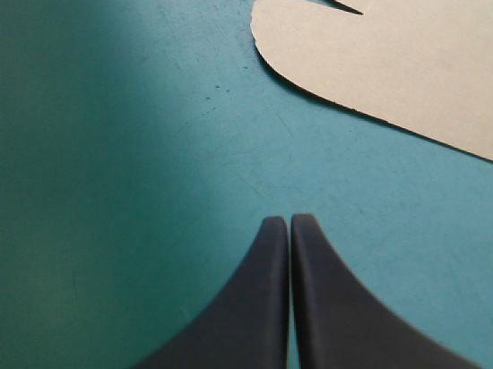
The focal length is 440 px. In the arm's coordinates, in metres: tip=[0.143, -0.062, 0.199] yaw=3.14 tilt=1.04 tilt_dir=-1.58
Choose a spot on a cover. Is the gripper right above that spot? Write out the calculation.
Cover: pixel (430, 55)
Where the gripper would land: (288, 360)
Error right in the picture ≈ 0.114 m
Error up in the picture ≈ 0.203 m
Picture right, in the arm's axes = (cos(yaw), sin(yaw)) = (cos(3.14), sin(3.14)) = (-1.000, 0.002)
Picture up, in the arm's axes = (-sin(yaw), cos(yaw)) = (-0.002, -1.000)
Move = error right × picture right + error up × picture up = 0.114 × (-1.000, 0.002) + 0.203 × (-0.002, -1.000) = (-0.114, -0.203) m
Target = tip + move = (0.143, -0.062) + (-0.114, -0.203) = (0.029, -0.265) m
Length of the move = √((-0.114)² + (-0.203)²) = 0.233 m
Lined up (within 0.02 m)? 0.233 ≥ 0.02, so no
